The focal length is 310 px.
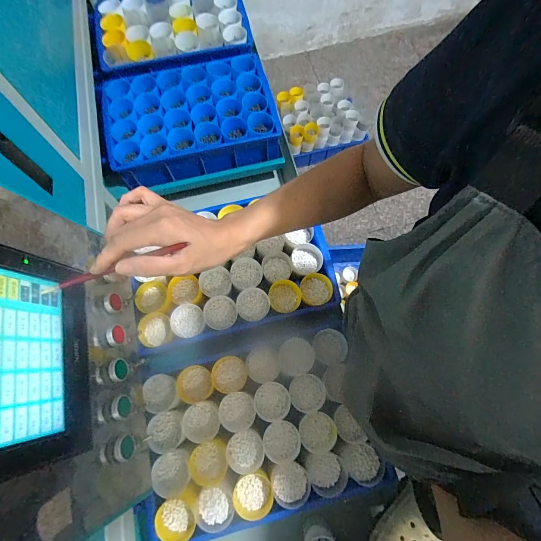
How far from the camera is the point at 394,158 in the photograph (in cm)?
29.9

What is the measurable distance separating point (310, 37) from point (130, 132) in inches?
54.04

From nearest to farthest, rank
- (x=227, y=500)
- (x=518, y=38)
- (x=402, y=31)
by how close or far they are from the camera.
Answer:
(x=518, y=38) → (x=227, y=500) → (x=402, y=31)

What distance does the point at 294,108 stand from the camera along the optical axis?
1347 mm

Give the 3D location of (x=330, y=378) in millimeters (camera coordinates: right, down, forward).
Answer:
(109, 195, 570)

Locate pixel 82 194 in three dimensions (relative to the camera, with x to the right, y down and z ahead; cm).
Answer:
(-32.2, -13.0, 53.7)

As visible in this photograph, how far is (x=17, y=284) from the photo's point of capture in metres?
0.303

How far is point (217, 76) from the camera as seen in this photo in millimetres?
765

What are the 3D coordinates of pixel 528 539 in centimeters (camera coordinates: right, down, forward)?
(25.8, 26.9, 31.8)

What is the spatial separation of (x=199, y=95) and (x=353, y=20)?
52.22 inches

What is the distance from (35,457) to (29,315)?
0.414 ft

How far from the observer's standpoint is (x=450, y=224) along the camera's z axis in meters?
0.208

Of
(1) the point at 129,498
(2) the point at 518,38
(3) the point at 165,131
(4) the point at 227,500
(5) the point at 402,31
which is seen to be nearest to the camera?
(2) the point at 518,38

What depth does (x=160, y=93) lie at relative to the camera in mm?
757

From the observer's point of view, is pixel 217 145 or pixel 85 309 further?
pixel 217 145

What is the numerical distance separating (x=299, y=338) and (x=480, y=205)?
1.441 ft

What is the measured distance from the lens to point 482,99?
18.9 cm

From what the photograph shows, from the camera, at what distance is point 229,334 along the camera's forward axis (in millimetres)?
584

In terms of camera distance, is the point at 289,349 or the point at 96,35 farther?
the point at 96,35

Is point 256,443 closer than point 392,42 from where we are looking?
Yes

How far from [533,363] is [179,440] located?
530mm

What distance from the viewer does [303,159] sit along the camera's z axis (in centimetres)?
146.7

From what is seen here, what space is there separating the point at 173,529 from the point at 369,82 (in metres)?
1.934
